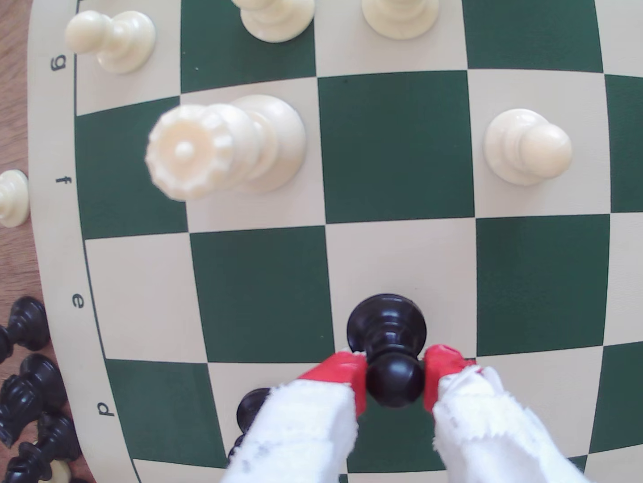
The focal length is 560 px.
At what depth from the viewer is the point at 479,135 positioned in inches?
5.07

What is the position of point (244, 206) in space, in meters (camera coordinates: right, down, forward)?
(-0.020, -0.009, 0.141)

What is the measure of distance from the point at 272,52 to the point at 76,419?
13.7 centimetres

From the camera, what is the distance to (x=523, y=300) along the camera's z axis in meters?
0.135

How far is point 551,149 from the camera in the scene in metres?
0.100

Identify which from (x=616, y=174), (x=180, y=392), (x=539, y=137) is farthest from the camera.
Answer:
(x=180, y=392)

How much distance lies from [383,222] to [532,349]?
0.173 feet

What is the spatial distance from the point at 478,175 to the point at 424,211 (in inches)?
0.63

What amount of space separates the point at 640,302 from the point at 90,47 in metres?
0.160

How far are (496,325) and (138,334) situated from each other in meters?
0.102

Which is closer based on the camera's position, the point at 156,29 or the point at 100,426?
the point at 156,29

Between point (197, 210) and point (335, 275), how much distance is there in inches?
1.59

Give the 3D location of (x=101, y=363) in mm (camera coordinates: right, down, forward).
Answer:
(-71, 38, 158)

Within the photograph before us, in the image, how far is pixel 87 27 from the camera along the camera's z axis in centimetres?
11.0

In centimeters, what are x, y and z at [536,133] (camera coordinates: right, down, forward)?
(4.2, -2.2, 10.1)

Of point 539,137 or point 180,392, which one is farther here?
point 180,392

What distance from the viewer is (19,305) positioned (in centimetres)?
15.5

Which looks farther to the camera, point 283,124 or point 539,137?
point 283,124

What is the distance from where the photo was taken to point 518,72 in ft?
0.408

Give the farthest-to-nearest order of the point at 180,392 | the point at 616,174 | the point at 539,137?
the point at 180,392 > the point at 616,174 > the point at 539,137

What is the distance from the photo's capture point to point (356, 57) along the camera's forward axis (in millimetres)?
130

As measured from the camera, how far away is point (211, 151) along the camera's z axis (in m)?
0.087

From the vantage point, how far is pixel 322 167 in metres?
0.136
